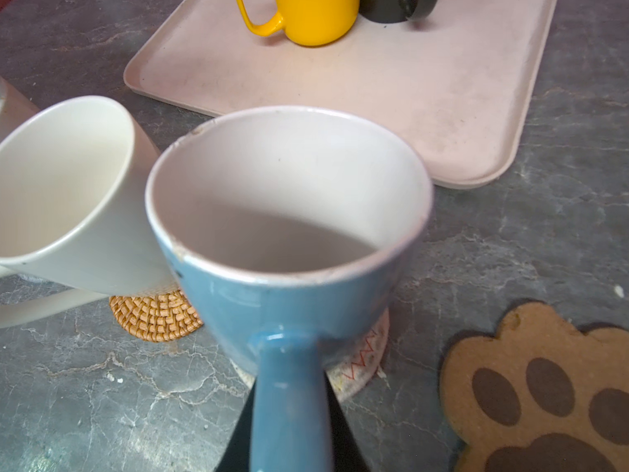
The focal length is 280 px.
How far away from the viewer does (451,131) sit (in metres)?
0.224

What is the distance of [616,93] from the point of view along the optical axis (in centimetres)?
22.6

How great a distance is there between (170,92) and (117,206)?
0.237 meters

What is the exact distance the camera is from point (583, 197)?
198 mm

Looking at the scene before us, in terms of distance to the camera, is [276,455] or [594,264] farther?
[594,264]

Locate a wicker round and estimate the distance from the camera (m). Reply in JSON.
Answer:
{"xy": [156, 316], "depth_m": 0.187}

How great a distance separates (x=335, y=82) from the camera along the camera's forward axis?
0.258 metres

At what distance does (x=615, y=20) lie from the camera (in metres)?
0.253

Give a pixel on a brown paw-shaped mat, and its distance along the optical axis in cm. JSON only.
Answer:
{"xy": [556, 402], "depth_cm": 15.2}

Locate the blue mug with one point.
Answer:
[294, 307]

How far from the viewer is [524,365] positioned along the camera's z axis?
0.159 m

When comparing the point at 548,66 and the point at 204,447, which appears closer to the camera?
the point at 204,447

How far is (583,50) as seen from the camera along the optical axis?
24.5 cm

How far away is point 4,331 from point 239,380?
20.2 cm

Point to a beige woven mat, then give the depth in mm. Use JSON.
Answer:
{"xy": [363, 362], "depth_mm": 165}

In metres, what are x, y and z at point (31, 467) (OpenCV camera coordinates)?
(-0.181, 0.139, 0.162)

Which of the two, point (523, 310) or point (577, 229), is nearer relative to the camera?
point (523, 310)

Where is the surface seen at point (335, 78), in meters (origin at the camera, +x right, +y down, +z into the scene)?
(0.019, -0.138, 0.260)

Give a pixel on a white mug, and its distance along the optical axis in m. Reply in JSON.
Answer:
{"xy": [67, 195], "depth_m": 0.143}

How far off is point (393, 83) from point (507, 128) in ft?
0.307

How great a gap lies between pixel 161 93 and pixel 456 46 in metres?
0.291

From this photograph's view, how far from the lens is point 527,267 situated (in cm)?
18.5
